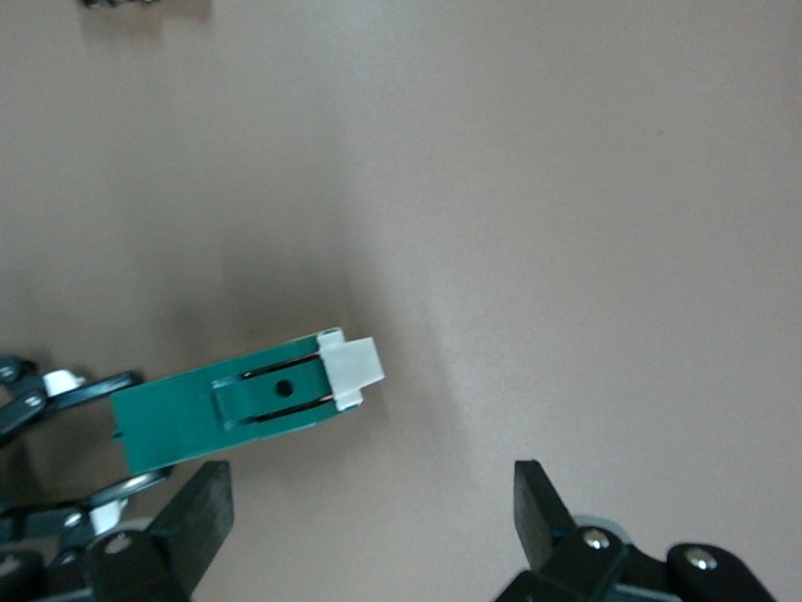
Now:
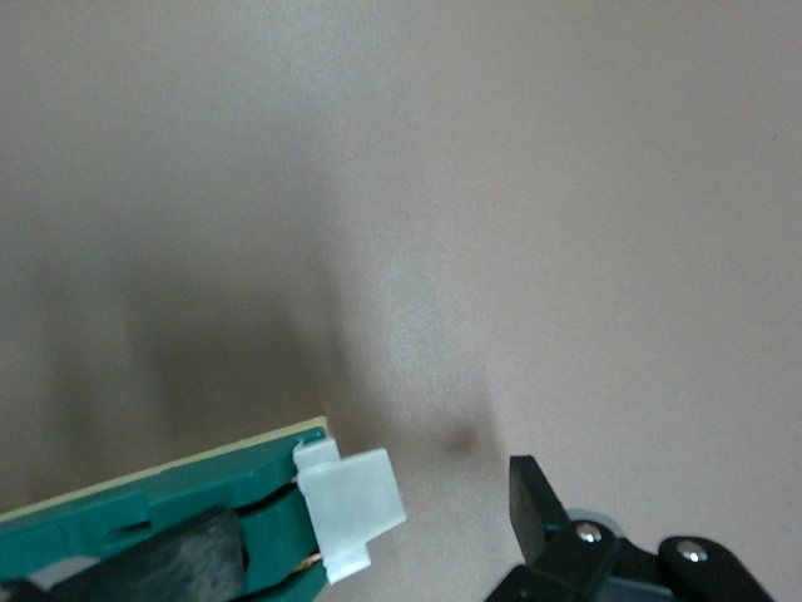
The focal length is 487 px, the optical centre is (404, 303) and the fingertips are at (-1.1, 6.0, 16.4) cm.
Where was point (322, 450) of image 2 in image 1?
[334, 336]
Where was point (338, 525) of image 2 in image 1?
[343, 377]
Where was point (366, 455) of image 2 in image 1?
[360, 340]
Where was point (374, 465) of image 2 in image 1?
[365, 346]
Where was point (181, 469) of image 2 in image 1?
[255, 354]
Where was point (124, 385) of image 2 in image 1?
[221, 308]
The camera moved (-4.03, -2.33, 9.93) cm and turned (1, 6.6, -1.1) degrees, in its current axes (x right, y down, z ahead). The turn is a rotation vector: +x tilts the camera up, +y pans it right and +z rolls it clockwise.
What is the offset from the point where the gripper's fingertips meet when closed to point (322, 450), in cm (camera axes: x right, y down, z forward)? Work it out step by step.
Match in image 1: (334, 336)
Lens distortion: small
Corrected for the turn = (334, 336) rotated by (-1, -6.6, 1.1) degrees = (275, 344)
Shift in y = 344 − 450 = -106 px
Pixels from centre = 344 − 303 = 41 px
Depth = (focal length × move down − pixels from centre × move ahead) ÷ shift = (487 × (-2.33) − 41 × 9.93) ÷ (-106) = (-1134.71 − 407.13) ÷ (-106) = -1541.84 ÷ (-106) = 14.5 cm
Right of the camera = (x − centre x) × depth ÷ focal length = (322 − 404) × 14.5 ÷ 487 = -2.4 cm
Down from the camera = (y − centre y) × depth ÷ focal length = (450 − 303) × 14.5 ÷ 487 = 4.4 cm
Offset = (right, down, depth) − fingertips = (-2.4, 4.4, 14.5) − (-1.1, 6.0, 16.4) = (-1.3, -1.6, -1.9) cm
If I closed now, would that point be between the fingertips? maybe
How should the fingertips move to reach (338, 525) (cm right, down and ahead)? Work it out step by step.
Match in image 1: (343, 377)
Lens distortion: small
Corrected for the turn = (343, 377) rotated by (-1, -6.6, 1.1) degrees = (283, 386)
Shift in y = 386 − 525 = -139 px
Pixels from centre = 386 − 303 = 83 px
Depth = (focal length × move down − pixels from centre × move ahead) ÷ shift = (487 × (-2.33) − 83 × 9.93) ÷ (-139) = (-1134.71 − 824.19) ÷ (-139) = -1958.9 ÷ (-139) = 14.1 cm
Right of the camera = (x − centre x) × depth ÷ focal length = (338 − 404) × 14.1 ÷ 487 = -1.9 cm
Down from the camera = (y − centre y) × depth ÷ focal length = (525 − 303) × 14.1 ÷ 487 = 6.4 cm
Offset = (right, down, depth) − fingertips = (-1.9, 6.4, 14.1) − (-1.1, 6.0, 16.4) = (-0.8, 0.4, -2.3) cm
If I closed now, would that point be between the fingertips? yes
